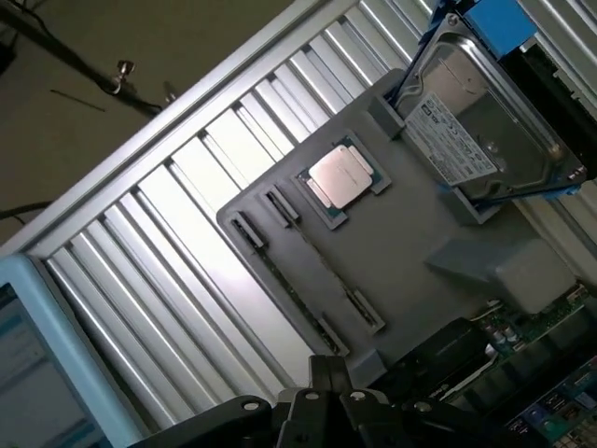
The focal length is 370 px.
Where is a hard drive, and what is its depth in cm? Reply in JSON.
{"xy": [488, 145], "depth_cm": 20.3}
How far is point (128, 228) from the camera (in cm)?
33.2
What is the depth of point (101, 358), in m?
0.331
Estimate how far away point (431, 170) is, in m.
0.298
